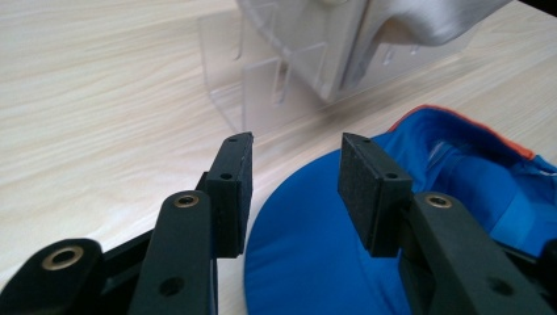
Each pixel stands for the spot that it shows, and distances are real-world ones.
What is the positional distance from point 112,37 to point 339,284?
1.028ft

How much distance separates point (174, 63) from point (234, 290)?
0.22m

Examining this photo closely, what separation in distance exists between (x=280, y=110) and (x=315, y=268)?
0.385 feet

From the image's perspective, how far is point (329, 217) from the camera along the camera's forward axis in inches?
6.24

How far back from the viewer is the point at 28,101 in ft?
0.74

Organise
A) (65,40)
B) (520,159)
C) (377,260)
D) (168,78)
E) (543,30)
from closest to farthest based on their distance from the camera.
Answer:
(377,260) < (520,159) < (168,78) < (65,40) < (543,30)

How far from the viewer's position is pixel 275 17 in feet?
0.75

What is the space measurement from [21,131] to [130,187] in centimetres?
10.0

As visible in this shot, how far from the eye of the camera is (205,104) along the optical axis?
0.24 m

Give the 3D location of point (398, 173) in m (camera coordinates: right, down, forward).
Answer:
(0.034, 0.005, 0.079)

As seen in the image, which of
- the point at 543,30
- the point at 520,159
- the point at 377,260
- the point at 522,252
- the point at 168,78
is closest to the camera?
the point at 522,252

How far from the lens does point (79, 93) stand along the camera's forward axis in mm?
236

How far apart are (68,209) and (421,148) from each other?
22.4 cm

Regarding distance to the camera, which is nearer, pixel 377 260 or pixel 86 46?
pixel 377 260

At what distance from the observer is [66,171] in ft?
0.62

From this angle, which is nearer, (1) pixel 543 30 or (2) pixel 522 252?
(2) pixel 522 252

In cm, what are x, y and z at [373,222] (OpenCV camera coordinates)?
(2.7, 1.9, 8.1)

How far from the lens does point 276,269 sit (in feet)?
0.48

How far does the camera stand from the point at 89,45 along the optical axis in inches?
11.01

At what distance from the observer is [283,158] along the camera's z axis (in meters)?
0.21

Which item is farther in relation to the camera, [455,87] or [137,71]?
[455,87]

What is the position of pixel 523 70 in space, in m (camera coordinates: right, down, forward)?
(0.282, -0.100, 0.323)

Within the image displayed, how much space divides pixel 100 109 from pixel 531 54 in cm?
48.1
